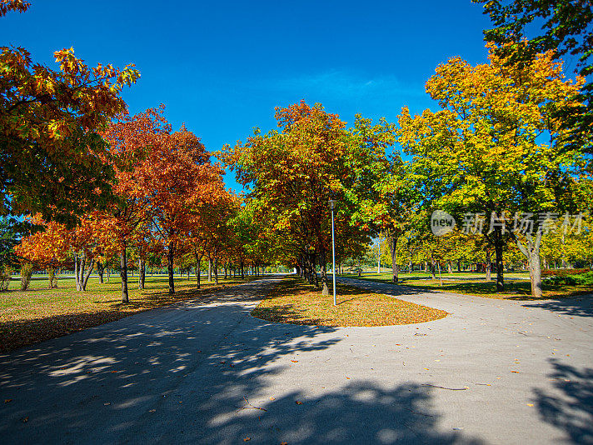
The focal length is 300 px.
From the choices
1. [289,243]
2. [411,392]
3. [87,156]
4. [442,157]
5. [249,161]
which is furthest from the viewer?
[289,243]

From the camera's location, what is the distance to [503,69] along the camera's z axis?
57.2 feet

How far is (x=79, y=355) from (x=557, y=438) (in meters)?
8.37

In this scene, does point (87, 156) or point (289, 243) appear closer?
point (87, 156)

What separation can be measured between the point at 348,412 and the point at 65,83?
8162 millimetres

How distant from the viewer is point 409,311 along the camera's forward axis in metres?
12.3

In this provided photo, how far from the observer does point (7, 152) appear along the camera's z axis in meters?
6.11

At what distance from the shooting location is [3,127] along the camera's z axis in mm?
5043

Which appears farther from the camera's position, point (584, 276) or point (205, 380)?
point (584, 276)

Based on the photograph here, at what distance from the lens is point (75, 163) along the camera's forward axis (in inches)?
273

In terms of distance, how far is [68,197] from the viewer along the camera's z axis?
735 cm

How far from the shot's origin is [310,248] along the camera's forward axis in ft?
65.1

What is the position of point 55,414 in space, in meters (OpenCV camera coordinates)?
(-3.21, 2.55, 3.77)

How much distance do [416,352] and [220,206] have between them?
18028mm

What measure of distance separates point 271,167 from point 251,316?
26.7 ft

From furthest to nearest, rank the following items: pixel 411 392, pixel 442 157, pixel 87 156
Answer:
pixel 442 157, pixel 87 156, pixel 411 392

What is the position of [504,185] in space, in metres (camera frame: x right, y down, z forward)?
(11.90, -2.14, 17.59)

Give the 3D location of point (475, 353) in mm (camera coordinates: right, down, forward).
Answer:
(3821, 2818, 6544)

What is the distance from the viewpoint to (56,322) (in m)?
10.2

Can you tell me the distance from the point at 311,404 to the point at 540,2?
12.1 m

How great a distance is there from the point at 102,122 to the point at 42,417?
19.7 feet

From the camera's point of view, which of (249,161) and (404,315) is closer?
(404,315)

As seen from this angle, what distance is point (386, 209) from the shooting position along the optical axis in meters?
15.0
